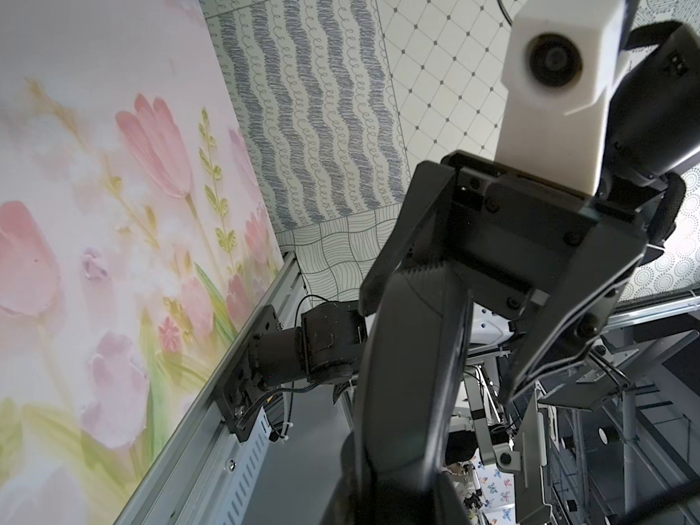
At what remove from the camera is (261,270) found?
62.1 centimetres

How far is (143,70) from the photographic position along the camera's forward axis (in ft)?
1.421

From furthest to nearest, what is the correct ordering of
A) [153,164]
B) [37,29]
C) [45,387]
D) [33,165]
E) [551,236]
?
1. [153,164]
2. [37,29]
3. [33,165]
4. [45,387]
5. [551,236]

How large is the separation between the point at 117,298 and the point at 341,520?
306mm

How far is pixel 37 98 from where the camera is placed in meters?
0.297

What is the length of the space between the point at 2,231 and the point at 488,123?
67.9cm

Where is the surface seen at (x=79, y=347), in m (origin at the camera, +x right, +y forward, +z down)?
(-0.178, 0.280, 0.054)

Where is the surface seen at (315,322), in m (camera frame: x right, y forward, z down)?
(-0.038, 0.461, 0.067)

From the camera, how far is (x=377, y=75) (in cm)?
69.5

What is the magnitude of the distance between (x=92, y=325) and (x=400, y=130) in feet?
1.885

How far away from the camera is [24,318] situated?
0.818ft

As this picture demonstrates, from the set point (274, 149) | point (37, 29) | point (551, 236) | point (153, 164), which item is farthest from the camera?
point (274, 149)

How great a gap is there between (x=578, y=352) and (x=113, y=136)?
0.390m

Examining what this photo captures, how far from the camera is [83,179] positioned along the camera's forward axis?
1.045ft

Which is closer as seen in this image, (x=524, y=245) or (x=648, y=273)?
(x=524, y=245)

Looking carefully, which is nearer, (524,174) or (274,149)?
(524,174)

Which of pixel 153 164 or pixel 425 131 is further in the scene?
pixel 425 131

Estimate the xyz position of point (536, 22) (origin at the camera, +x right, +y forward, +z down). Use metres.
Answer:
(0.068, 0.136, -0.082)

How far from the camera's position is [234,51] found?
27.93 inches

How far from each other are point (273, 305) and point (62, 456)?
39.0 centimetres

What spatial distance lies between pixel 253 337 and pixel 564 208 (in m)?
0.423

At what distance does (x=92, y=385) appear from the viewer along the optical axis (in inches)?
11.13

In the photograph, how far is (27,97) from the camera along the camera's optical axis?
289 millimetres
